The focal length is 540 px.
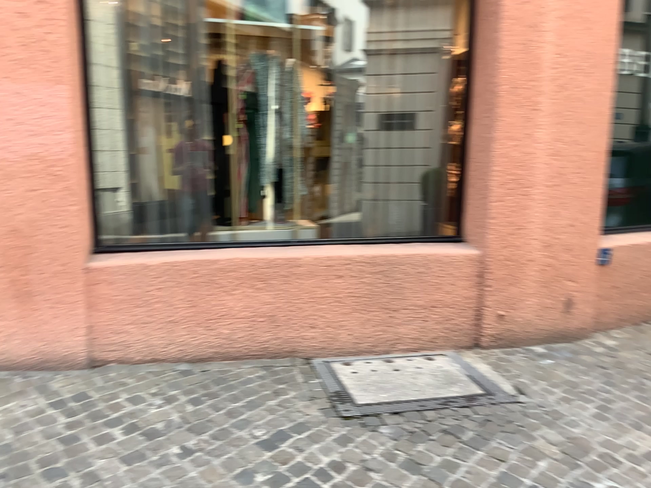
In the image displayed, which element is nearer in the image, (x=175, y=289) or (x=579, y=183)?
(x=175, y=289)

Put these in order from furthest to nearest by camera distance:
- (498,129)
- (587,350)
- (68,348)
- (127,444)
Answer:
1. (587,350)
2. (498,129)
3. (68,348)
4. (127,444)

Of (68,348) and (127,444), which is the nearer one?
(127,444)

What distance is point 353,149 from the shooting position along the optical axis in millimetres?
3629

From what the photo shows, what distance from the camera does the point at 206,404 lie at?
2629 mm

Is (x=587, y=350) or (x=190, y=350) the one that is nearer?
(x=190, y=350)

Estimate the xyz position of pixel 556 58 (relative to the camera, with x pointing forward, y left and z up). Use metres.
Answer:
(3.31, -1.45, 1.14)

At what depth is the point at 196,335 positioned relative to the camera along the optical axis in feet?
10.3

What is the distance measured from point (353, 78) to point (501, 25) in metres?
0.95

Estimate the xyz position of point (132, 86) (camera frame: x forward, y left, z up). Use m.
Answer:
(3.24, 1.13, 0.95)

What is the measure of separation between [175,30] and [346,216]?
158cm

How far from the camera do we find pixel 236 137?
3650 mm

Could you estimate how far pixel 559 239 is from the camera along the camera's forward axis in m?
3.53

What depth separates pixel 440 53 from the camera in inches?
145

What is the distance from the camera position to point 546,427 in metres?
2.57

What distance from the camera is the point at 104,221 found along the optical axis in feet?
11.1

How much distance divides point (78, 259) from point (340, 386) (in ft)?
5.09

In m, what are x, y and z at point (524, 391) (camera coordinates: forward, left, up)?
(2.93, -1.10, -0.80)

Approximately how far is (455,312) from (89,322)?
2200 mm

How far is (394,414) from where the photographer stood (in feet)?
8.57

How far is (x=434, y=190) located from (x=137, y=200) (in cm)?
200

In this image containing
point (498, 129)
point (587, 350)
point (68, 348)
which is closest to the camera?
point (68, 348)

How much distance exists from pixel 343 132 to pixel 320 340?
1.37 meters
